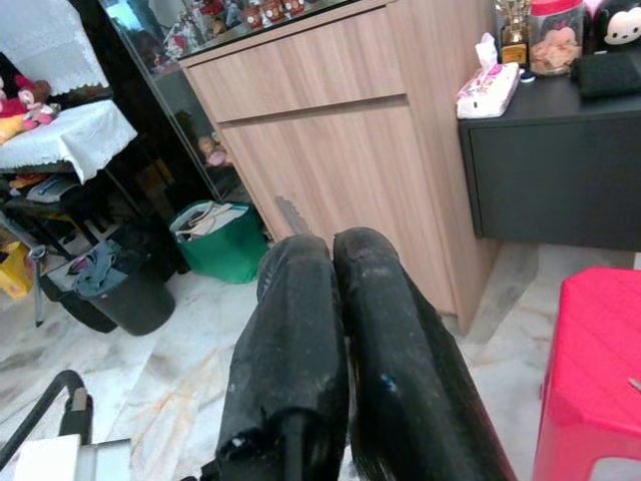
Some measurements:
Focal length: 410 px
| the point at (566, 87) distance from viewpoint | 33 inches |
| depth to the point at (545, 430) | 21 inches |
| the point at (492, 229) distance to camera | 40 inches |
| lens-to-point at (497, 341) distance | 41 inches |
| depth of the point at (476, 270) | 43 inches |
| depth at the point at (457, 297) | 40 inches |
